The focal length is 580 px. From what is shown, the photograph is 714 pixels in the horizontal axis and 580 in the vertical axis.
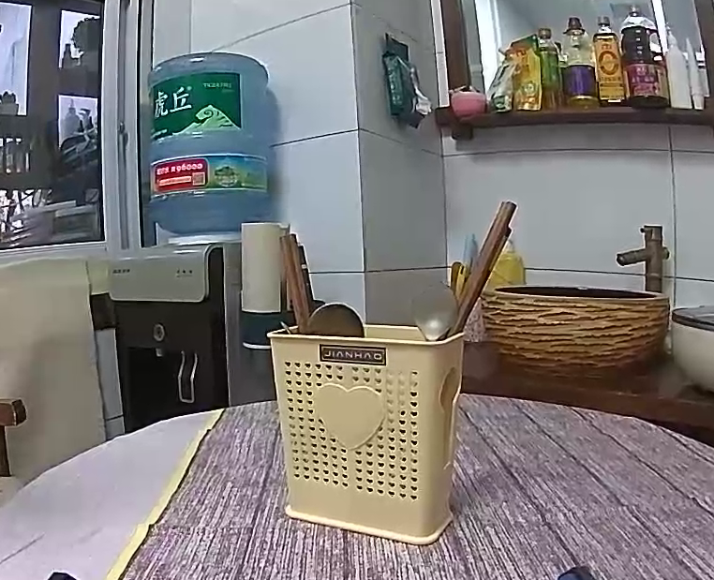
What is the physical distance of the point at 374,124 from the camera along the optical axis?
121.9 cm

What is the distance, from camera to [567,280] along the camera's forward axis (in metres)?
1.345

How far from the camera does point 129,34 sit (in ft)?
4.155

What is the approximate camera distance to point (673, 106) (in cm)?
110.2

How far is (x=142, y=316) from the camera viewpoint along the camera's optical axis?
44.54 inches

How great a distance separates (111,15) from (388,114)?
28.32 inches

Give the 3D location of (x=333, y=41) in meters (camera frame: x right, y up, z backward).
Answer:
(-0.043, 0.548, -1.182)

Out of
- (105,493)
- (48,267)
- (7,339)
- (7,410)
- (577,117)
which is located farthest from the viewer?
(577,117)

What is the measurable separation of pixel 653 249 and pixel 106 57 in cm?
131.5

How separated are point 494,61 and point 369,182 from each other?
1.797ft

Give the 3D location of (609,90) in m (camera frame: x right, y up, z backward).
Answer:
(0.571, 0.479, -1.179)

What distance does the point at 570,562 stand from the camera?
35.9 cm

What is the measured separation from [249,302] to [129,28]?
0.808m

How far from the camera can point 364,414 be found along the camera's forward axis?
41.2 cm

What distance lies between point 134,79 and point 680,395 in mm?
1343

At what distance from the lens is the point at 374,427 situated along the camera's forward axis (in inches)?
16.12

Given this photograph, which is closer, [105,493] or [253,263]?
[105,493]

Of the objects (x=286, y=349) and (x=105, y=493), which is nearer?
(x=286, y=349)

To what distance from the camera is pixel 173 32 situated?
137.2 cm

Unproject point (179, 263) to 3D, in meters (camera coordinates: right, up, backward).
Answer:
(-0.331, 0.057, -1.054)

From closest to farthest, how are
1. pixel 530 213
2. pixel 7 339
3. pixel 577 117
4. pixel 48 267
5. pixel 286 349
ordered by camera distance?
pixel 286 349 → pixel 7 339 → pixel 48 267 → pixel 577 117 → pixel 530 213

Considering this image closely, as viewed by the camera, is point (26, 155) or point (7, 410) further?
point (26, 155)

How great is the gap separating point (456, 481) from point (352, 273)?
0.720m
